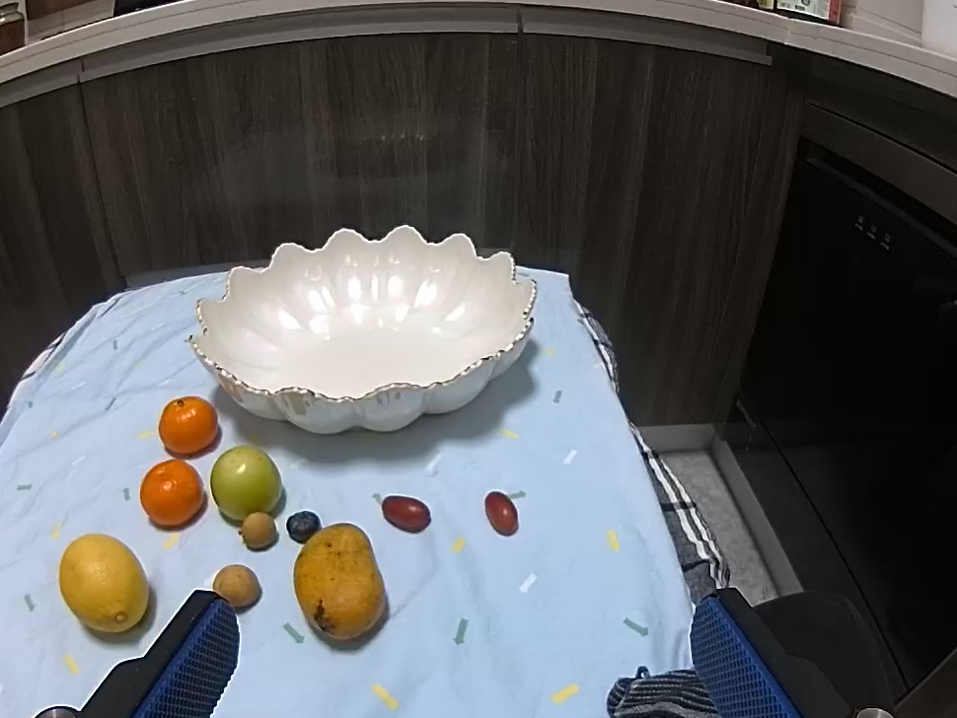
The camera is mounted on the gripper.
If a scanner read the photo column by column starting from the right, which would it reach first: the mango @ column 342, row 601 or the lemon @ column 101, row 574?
the mango
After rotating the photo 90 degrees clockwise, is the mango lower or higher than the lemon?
lower
